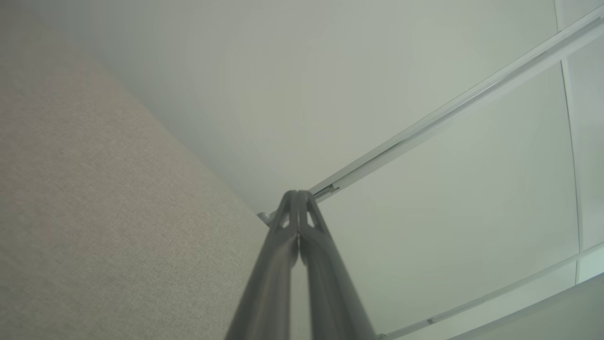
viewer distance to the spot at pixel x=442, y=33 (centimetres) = 57
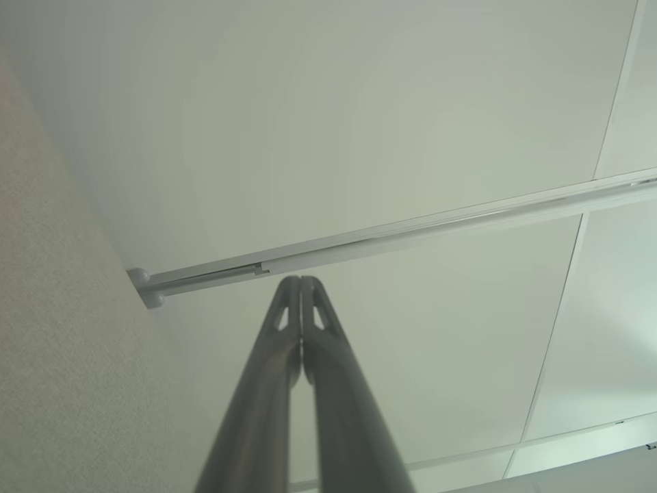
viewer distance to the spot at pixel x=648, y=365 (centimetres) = 112
